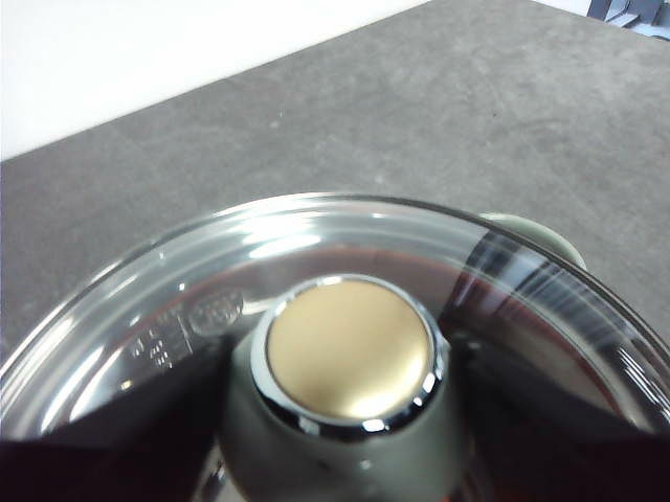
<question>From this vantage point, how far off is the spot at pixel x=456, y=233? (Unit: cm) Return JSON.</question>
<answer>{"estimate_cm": 22.6}</answer>
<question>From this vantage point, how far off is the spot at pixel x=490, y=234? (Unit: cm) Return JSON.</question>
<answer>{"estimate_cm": 22.0}</answer>
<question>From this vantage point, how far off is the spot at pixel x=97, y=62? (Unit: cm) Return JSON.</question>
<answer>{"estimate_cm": 52.3}</answer>
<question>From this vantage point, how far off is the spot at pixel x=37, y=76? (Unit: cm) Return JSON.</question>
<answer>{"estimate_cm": 48.9}</answer>
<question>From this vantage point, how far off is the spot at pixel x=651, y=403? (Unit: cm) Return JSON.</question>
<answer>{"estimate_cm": 17.2}</answer>
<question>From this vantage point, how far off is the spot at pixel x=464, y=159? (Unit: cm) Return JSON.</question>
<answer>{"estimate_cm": 50.0}</answer>
